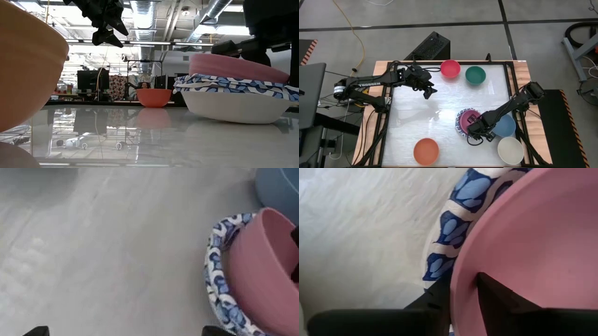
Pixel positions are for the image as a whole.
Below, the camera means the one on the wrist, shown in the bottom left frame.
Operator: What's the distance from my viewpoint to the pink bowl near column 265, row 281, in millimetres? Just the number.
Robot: 322
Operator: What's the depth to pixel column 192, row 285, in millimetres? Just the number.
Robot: 411
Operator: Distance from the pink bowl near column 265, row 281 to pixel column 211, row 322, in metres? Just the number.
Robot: 0.099
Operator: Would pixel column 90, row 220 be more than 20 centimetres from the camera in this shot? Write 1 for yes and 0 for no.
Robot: 1
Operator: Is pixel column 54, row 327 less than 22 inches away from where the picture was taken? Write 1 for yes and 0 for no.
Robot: 1
